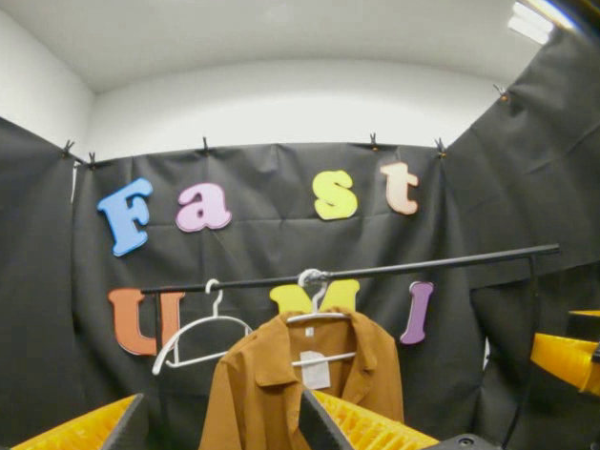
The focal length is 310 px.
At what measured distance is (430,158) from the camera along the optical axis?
4.240 ft

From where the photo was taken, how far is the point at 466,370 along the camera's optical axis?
99.6cm

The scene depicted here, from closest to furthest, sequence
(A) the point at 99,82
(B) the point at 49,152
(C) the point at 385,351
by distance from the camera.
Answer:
1. (C) the point at 385,351
2. (B) the point at 49,152
3. (A) the point at 99,82

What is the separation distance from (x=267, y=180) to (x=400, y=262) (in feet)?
2.141

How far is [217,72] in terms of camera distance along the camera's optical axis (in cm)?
196.9

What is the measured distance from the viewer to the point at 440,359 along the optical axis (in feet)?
3.431

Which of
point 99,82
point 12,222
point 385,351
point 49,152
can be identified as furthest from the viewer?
point 99,82

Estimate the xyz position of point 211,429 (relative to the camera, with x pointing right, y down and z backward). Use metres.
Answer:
(-0.125, 0.377, -0.375)

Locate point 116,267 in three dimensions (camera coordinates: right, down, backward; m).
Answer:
(-0.689, 0.171, -0.993)

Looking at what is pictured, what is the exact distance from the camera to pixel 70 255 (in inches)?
36.29

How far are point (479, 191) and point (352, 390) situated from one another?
1.140 m

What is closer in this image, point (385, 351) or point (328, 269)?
point (385, 351)

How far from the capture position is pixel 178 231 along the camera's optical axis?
1.090m

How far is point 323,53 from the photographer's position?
199.5cm

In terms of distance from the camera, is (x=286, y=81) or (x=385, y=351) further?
(x=286, y=81)

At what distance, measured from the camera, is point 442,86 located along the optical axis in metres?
1.763

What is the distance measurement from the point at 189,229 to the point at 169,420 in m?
0.872

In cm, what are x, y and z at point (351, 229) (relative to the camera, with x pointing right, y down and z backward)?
(20.5, 1.5, -119.6)

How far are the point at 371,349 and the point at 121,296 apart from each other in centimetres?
90.2

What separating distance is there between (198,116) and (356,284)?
1.526 m

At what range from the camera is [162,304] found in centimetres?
97.9

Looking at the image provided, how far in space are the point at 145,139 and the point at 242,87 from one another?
2.614 feet

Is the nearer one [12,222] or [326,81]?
[12,222]
